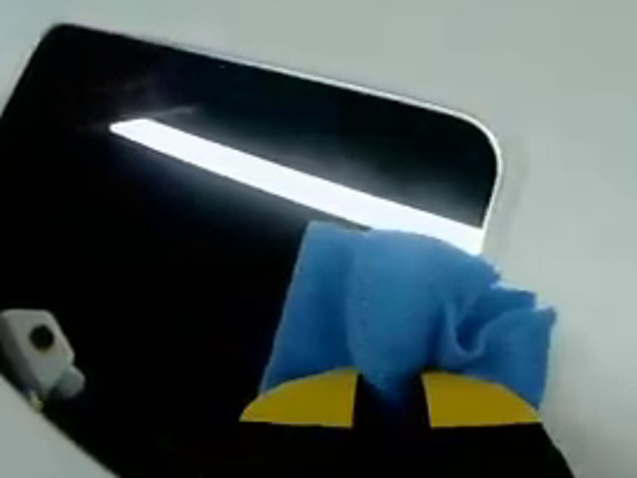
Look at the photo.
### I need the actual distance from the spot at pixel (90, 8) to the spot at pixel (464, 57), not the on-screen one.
~18.7 centimetres

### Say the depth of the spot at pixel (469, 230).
~13.8 centimetres

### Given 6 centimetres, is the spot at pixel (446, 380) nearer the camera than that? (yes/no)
No

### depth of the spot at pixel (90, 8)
~21.3 centimetres

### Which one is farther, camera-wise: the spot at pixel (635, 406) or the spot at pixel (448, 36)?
The spot at pixel (448, 36)

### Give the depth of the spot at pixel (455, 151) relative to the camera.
~14.3 centimetres

